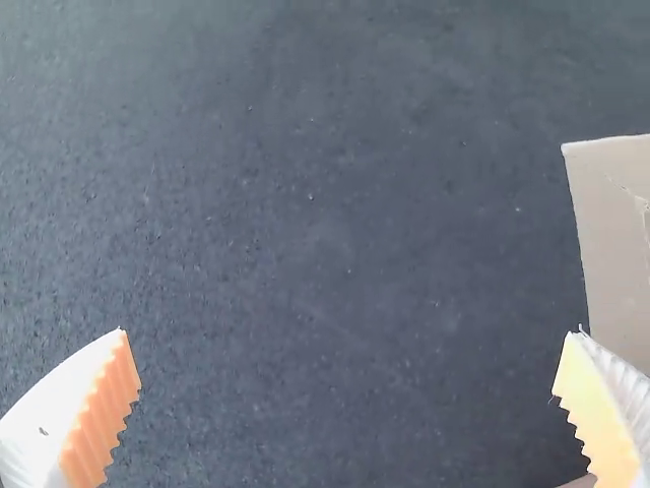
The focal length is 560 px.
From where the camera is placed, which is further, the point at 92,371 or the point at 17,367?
the point at 17,367

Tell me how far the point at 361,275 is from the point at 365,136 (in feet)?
0.289

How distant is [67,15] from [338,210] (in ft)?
1.036

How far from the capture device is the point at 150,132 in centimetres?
33.1

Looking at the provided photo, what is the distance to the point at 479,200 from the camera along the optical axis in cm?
31.2

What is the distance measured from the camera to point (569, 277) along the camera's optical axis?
0.293 meters

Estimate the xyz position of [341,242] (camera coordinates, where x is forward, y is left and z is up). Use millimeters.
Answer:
(301, 5, 6)

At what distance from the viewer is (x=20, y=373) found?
26.6 cm

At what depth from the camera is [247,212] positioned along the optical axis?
1.009 ft

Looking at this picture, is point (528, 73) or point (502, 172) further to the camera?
point (528, 73)

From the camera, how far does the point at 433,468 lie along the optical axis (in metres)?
0.253

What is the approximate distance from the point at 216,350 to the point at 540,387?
0.551ft

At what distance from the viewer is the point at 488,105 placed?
0.340 metres

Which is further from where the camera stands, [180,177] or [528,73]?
[528,73]

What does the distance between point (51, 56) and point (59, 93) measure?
0.172 feet

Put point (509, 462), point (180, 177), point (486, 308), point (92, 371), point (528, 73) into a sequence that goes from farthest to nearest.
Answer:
point (528, 73) → point (180, 177) → point (486, 308) → point (509, 462) → point (92, 371)

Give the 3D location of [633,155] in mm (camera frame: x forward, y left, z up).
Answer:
(150, -87, 30)

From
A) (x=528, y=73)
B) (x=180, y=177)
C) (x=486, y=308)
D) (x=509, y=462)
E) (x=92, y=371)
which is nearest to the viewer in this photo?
(x=92, y=371)

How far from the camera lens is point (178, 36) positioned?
36.7 cm

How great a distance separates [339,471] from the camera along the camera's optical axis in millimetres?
253

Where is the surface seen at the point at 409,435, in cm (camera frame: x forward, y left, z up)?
(26.0, -2.9, -8.8)

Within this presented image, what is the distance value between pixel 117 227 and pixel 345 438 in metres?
0.176
